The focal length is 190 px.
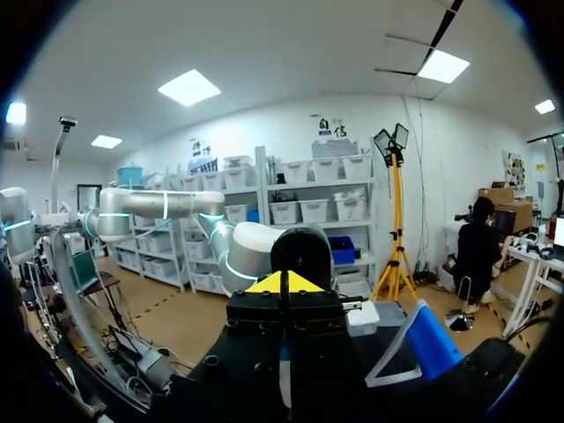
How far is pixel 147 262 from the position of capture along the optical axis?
2442mm

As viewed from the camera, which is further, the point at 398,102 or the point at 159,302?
the point at 398,102

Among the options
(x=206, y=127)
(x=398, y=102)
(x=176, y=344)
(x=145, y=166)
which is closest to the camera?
(x=176, y=344)

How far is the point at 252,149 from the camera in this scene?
2478 mm

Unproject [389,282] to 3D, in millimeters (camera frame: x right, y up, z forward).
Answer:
(1187, -881, 1768)

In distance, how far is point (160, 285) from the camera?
2.318 m

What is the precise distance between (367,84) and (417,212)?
71.49 inches

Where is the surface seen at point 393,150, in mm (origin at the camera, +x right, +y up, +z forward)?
(1007, 519, 1476)

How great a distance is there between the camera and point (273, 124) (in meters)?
2.409

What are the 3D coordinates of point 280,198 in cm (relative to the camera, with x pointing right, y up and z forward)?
(-6.2, 8.6, 226.7)

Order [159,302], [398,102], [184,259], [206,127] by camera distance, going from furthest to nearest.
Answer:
[206,127]
[184,259]
[398,102]
[159,302]

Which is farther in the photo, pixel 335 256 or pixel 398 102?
pixel 398 102

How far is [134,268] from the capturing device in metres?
2.581

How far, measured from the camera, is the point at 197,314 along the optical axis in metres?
1.695

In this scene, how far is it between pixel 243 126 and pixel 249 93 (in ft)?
1.703

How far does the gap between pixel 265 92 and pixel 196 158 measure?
1488mm

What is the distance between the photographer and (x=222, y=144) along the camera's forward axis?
2.577 meters

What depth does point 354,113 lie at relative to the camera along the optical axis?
7.125ft

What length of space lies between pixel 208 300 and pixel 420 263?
293.3 cm

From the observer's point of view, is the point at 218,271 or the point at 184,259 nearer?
the point at 218,271

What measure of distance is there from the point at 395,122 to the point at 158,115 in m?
3.497

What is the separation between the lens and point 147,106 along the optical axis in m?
1.782

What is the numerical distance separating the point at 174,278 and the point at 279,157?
2445mm
